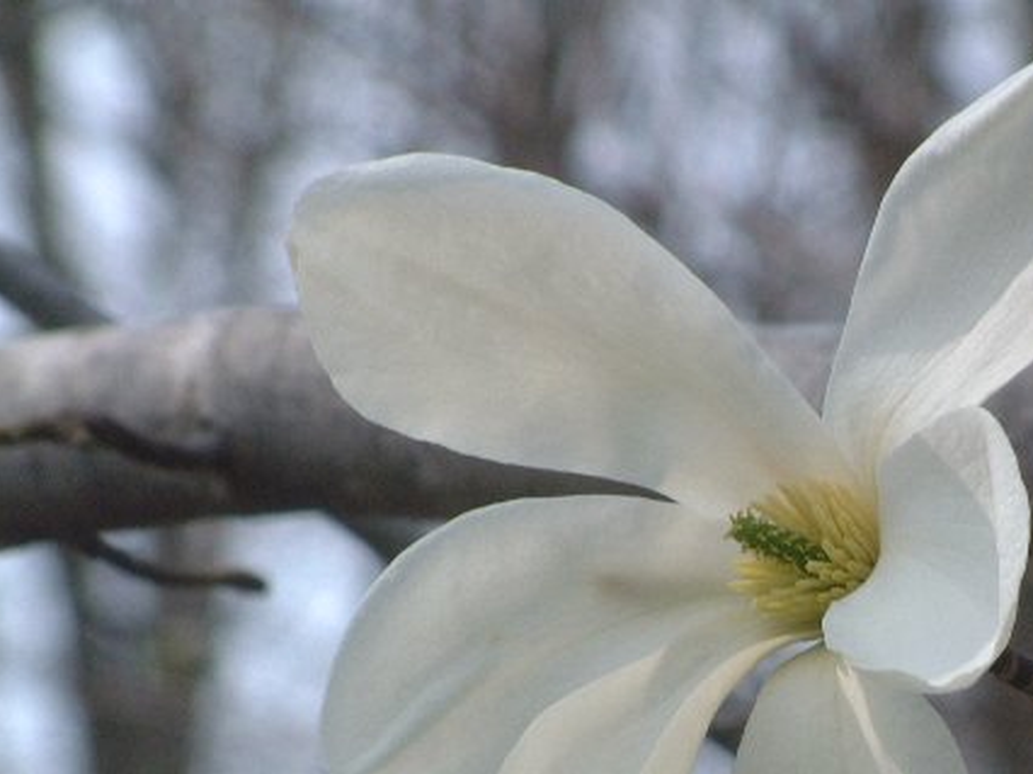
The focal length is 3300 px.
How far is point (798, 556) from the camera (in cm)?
34.4
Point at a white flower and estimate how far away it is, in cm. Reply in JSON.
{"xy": [706, 576], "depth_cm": 35.2}
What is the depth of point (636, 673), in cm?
34.3
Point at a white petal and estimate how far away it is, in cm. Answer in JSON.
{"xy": [541, 331], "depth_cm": 34.4}
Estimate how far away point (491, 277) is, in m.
0.340
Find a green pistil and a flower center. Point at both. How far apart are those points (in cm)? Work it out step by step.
Green pistil: at (774, 539), depth ≈ 34.4 cm
Flower center: at (803, 549), depth ≈ 34.4 cm
Difference in the image plane ≈ 0.3 cm
Depth difference = 34.4 − 34.4 = 0.0 cm
Straight-line distance = √(difference in the image plane² + depth difference²) = √(0.3² + 0.0²) = 0.3 cm
